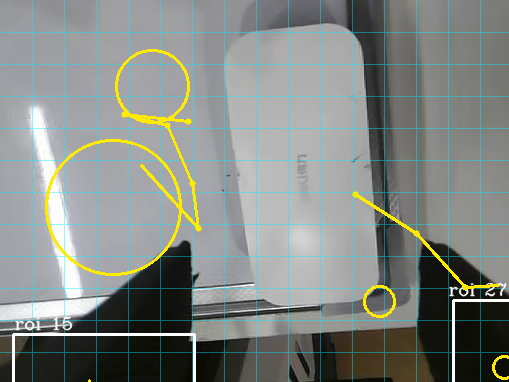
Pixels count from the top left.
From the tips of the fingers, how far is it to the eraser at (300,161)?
3.8 inches
